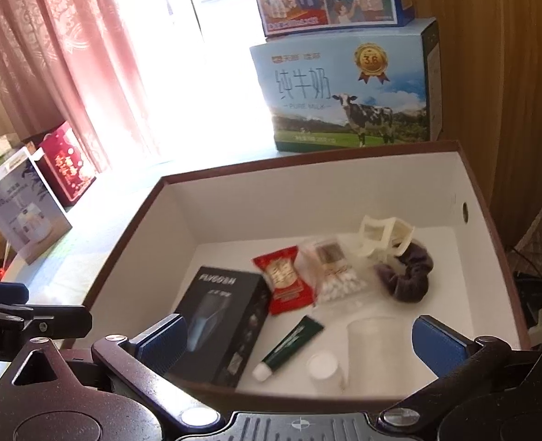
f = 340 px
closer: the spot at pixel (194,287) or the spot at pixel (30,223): spot at pixel (194,287)
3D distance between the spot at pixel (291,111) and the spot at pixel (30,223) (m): 0.549
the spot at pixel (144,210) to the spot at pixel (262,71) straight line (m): 0.300
